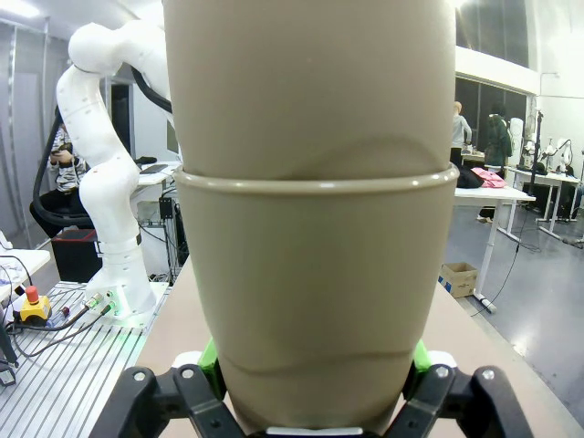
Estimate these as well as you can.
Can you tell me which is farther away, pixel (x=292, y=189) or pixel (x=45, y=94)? pixel (x=45, y=94)
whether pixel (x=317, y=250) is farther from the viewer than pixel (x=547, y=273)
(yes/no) no
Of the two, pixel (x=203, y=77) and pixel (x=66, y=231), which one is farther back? pixel (x=66, y=231)
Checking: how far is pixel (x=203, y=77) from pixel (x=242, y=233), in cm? 3.4
